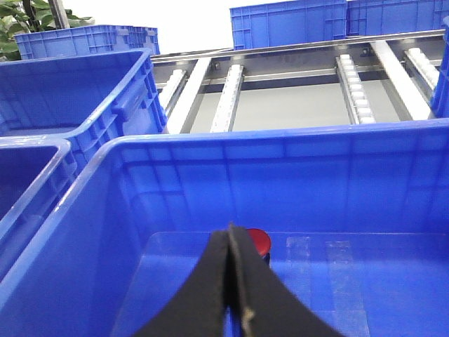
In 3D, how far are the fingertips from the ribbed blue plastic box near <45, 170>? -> About 0.302m
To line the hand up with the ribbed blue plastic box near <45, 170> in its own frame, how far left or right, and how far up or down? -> 0.183m left, then 0.062m down
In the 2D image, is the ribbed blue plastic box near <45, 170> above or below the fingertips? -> Above
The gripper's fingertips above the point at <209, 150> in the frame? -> No
